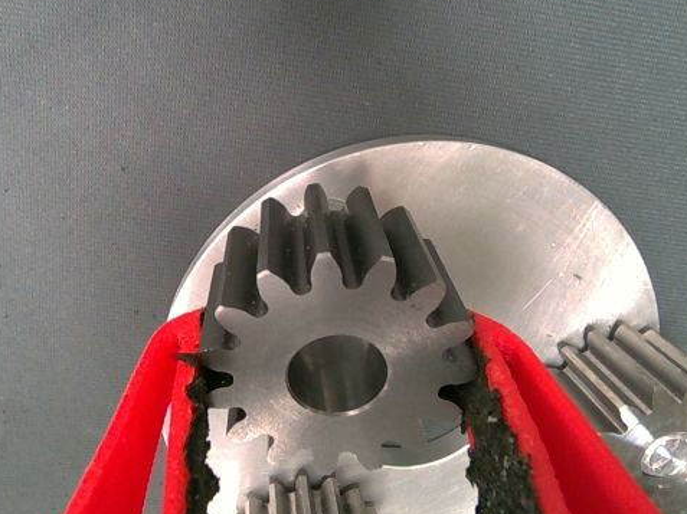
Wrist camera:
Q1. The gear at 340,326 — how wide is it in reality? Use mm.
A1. ~38 mm

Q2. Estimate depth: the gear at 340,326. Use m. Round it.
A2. ~0.08 m

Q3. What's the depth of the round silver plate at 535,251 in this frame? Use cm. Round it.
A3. ~14 cm

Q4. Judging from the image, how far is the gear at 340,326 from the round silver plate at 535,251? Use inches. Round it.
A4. ~3 in

